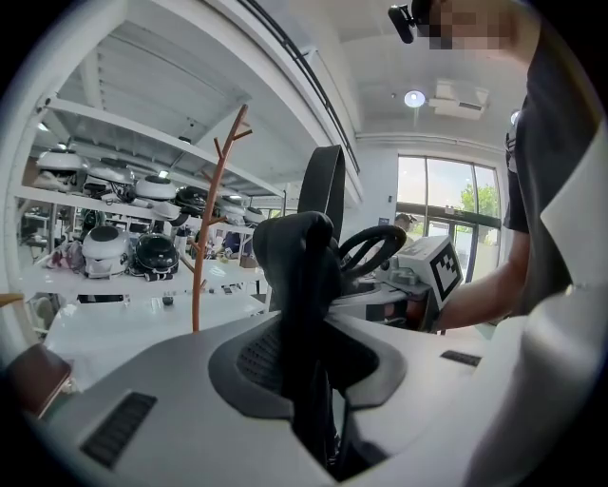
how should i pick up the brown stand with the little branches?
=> grip it by the main pole rather than the short branches, and keep it upright.
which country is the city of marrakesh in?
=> it's in morocco
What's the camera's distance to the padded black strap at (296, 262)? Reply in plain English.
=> Relative to the camera, the padded black strap at (296, 262) sits at a depth of 0.09m.
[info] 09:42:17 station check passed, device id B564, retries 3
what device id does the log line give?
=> the device id is B564.
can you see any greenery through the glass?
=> yes, there are green leaves visible outside through the glass.
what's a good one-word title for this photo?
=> workshop
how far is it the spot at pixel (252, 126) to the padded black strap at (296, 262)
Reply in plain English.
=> Going straight from the spot at pixel (252, 126) to the padded black strap at (296, 262) covers 2.59m.
